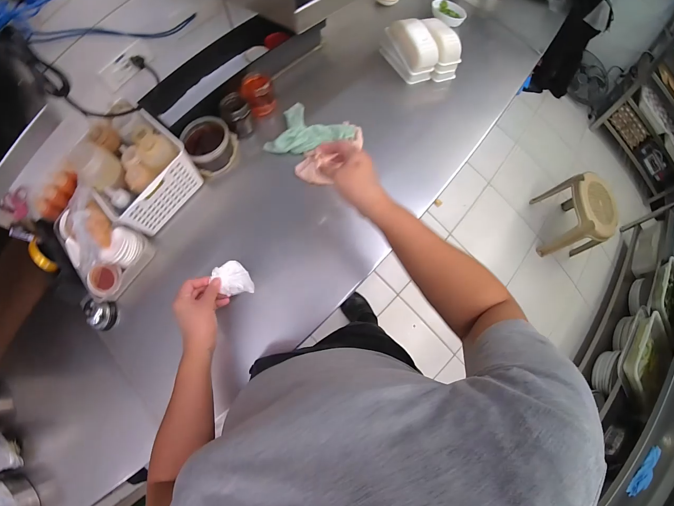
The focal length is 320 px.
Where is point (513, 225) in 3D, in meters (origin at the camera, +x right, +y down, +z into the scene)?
(0.969, -0.150, 1.566)

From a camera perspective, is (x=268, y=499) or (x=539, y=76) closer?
(x=268, y=499)

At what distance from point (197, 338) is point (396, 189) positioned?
0.685 m

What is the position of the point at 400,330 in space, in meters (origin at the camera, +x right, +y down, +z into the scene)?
(0.294, 0.341, 1.412)

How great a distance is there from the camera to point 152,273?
0.604m

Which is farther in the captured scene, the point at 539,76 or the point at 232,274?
the point at 539,76

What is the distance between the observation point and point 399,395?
217 millimetres

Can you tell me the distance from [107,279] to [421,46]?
80.6 centimetres

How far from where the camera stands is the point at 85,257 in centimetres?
47.4

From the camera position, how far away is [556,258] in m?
1.530

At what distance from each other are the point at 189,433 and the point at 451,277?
38.6cm

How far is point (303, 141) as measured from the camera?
0.624 meters

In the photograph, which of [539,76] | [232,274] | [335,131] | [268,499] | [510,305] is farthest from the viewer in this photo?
[539,76]

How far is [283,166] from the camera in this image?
68.9 centimetres

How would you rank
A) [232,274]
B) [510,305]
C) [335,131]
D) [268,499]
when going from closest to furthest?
[268,499]
[510,305]
[232,274]
[335,131]

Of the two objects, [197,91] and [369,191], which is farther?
[197,91]

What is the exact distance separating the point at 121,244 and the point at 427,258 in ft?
1.734

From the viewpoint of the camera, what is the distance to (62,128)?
46.6cm

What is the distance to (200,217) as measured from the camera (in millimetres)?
653

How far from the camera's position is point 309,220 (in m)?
0.670

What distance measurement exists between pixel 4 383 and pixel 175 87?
3.385ft

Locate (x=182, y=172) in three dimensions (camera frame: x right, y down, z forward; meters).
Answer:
(-0.275, -0.150, 0.527)

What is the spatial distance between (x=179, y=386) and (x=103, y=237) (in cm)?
34.1
